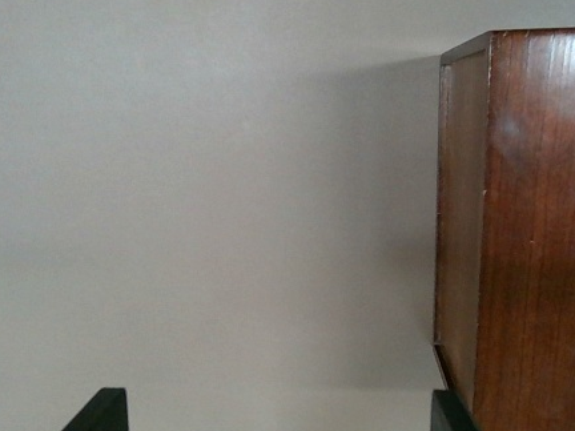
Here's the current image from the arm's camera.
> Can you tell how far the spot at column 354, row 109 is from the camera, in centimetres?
Depth: 57.9 cm.
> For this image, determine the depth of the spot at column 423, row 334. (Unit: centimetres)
Looks like 62.6 cm.
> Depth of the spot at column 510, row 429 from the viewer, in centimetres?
The spot at column 510, row 429 sits about 41.1 cm away.
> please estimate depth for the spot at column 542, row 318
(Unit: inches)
15.3 in, roughly.
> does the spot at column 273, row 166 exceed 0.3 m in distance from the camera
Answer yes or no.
yes
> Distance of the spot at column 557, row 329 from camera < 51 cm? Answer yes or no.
yes
